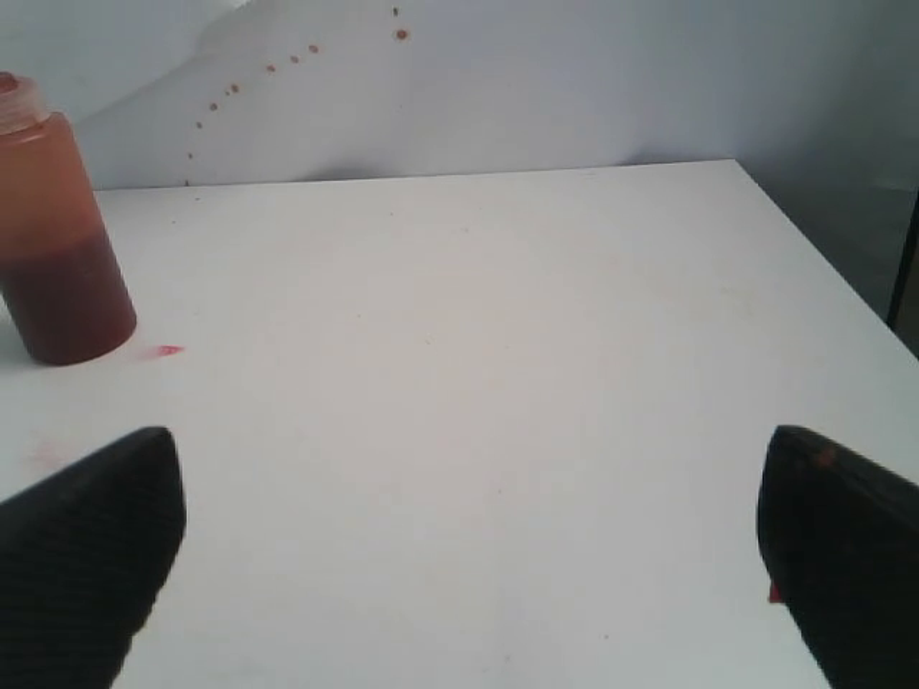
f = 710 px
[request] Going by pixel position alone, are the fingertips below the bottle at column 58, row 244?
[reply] Yes.
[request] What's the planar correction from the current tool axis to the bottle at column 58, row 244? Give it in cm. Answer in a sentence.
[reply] The in-plane displacement from the gripper axis to the bottle at column 58, row 244 amounts to 23.8cm left and 3.6cm down.
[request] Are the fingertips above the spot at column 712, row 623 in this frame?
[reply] Yes.
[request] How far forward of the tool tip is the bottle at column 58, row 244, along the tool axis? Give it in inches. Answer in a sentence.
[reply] Moving straight along its axis, the tool tip reaches the level of the bottle at column 58, row 244 after 12.5in.
